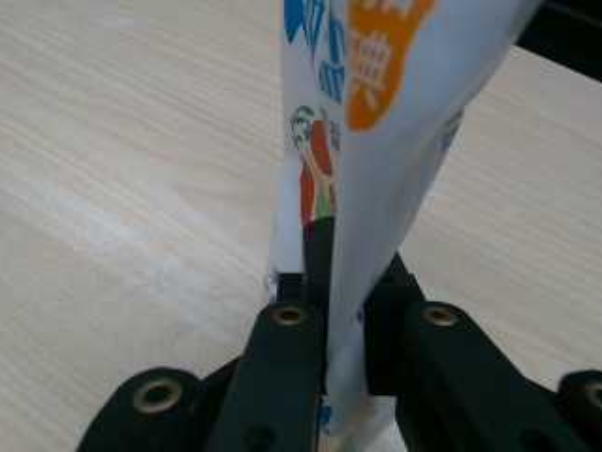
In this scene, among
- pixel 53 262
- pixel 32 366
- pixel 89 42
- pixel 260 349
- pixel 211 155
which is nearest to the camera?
pixel 260 349

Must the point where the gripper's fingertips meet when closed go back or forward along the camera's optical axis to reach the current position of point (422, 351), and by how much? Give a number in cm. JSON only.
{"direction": "back", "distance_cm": 4.7}

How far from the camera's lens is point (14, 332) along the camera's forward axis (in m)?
0.144

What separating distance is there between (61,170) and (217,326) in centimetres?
10.7

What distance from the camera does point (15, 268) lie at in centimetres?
15.8

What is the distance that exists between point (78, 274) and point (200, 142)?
9.5 cm

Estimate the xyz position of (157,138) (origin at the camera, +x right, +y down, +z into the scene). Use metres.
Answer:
(-0.076, -0.046, 0.217)

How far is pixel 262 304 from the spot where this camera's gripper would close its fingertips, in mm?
68

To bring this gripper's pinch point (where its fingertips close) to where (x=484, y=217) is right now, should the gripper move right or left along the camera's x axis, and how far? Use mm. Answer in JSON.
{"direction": "right", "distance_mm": 94}

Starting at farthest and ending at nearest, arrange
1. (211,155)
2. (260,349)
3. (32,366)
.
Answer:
(211,155) > (32,366) > (260,349)

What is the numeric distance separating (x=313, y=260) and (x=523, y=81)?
35.7 cm

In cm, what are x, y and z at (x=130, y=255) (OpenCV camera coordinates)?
(-7.1, 1.2, 17.2)

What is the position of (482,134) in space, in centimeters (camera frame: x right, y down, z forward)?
(12.8, -6.4, 28.6)

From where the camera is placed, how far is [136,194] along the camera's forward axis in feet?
0.628

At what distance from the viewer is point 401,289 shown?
7.7 cm

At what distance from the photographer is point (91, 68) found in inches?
9.58

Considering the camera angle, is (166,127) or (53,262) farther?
(166,127)

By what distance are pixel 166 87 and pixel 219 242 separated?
118 mm

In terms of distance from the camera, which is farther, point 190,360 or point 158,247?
point 158,247

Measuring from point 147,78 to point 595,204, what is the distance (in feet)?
0.967

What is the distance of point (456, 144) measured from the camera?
0.889 feet

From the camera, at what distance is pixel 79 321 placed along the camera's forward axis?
0.151 m

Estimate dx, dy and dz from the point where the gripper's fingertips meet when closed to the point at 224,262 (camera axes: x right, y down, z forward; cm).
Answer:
(-4.3, 1.0, 6.6)

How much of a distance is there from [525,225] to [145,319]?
0.208 m

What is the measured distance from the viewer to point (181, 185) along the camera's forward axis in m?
0.200

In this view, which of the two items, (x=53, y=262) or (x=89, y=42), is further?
(x=89, y=42)

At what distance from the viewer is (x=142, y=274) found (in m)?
0.167
